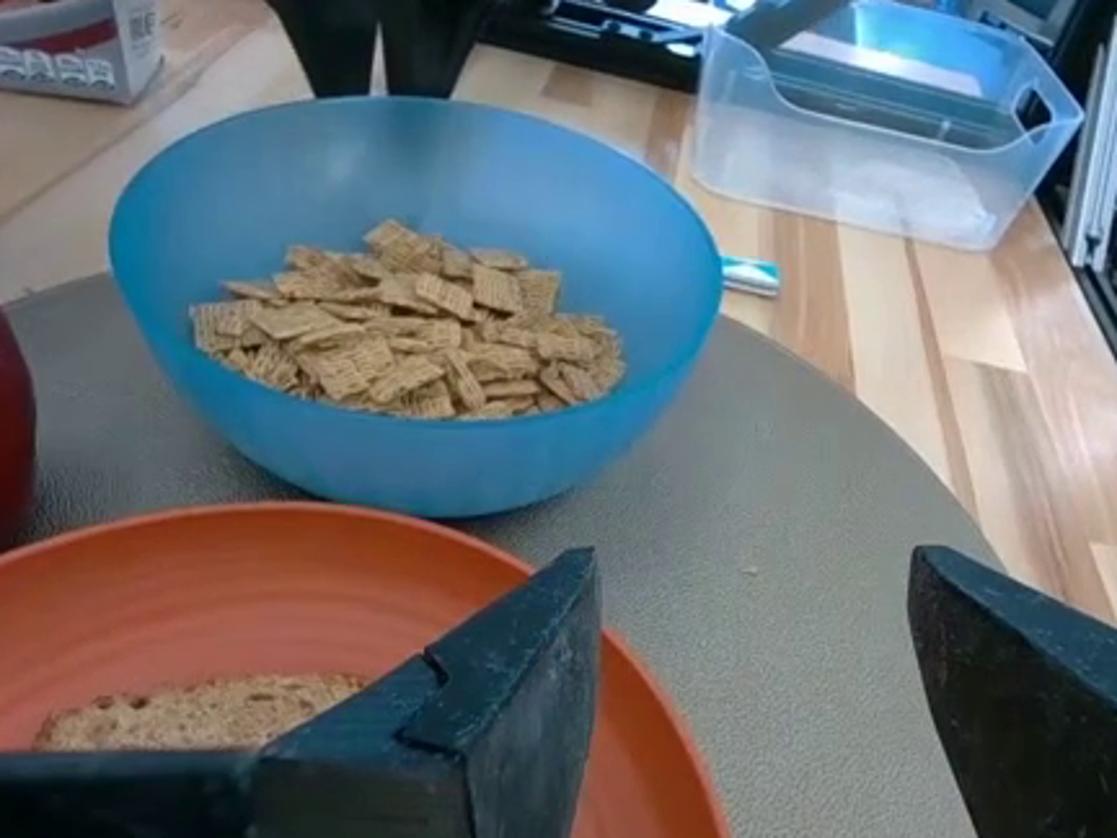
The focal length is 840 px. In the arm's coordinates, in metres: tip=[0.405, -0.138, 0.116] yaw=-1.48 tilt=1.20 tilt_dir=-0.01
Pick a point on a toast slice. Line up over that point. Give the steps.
Toast slice: pixel (195, 712)
Where the gripper would land: below the picture
Error right in the picture: about -0.097 m
Error up in the picture: about 0.029 m
Picture right, in the arm's axes = (cos(yaw), sin(yaw)) = (cos(-1.48), sin(-1.48)) = (0.091, -0.996)
Picture up, in the arm's axes = (-sin(yaw), cos(yaw)) = (0.996, 0.091)
Move = error right * picture right + error up * picture up = -0.097 * (0.091, -0.996) + 0.029 * (0.996, 0.091) = (0.020, 0.099) m
New position = tip + move = (0.405, -0.138) + (0.020, 0.099) = (0.425, -0.039) m
Length of the move = sqrt(0.020^2 + 0.099^2) = 0.101 m
Lined up already (within 0.02 m)? 0.101 >= 0.02, so no
